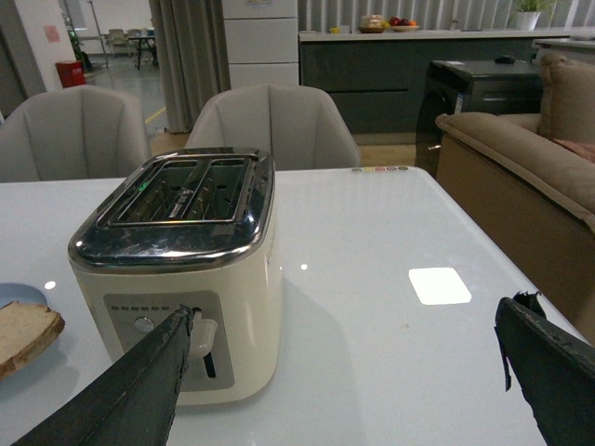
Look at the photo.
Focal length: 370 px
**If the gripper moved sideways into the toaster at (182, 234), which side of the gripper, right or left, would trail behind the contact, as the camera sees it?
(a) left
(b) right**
b

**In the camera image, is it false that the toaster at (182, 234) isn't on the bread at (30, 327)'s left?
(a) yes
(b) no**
b

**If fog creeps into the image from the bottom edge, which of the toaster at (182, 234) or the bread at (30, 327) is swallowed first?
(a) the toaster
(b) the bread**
b

